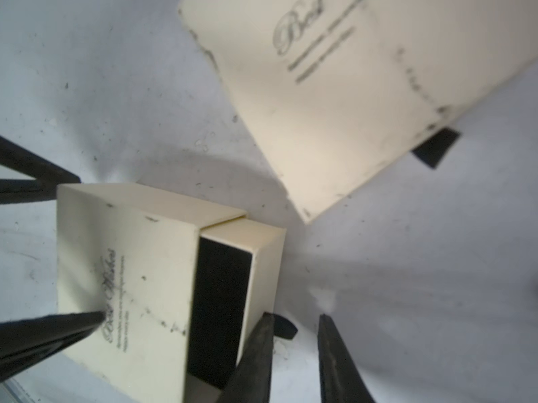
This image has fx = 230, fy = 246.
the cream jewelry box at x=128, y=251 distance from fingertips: 75 millimeters.
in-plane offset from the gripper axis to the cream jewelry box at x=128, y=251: 68 millimeters to the left and 30 millimeters up.
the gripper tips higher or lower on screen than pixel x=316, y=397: Higher.
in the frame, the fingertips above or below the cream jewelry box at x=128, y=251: Below.
